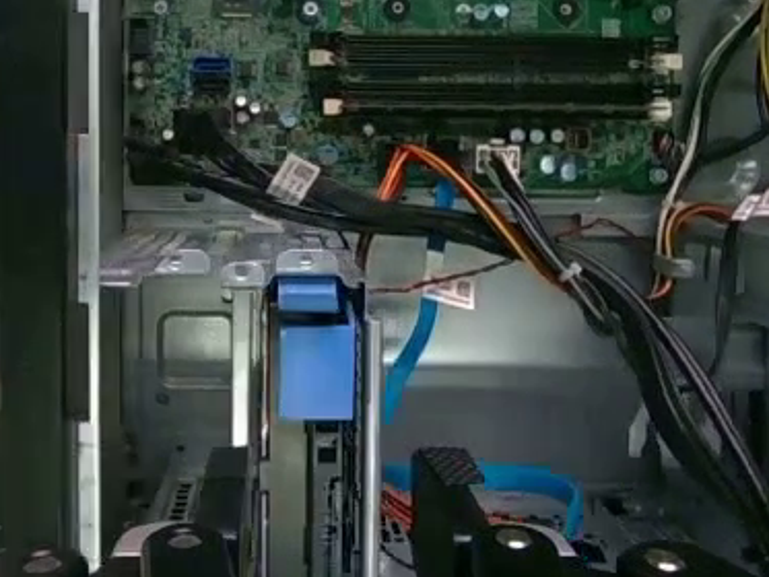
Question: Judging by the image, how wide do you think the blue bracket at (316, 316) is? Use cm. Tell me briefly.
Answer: To grasp the blue bracket at (316, 316), the gripper must open about 2.1 cm.

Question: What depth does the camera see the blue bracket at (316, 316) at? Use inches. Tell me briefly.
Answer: The camera is separated from the blue bracket at (316, 316) by 9.2 in.

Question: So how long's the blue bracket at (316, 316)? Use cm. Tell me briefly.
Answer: A ruler laid along the blue bracket at (316, 316) would read about 4.1 cm.

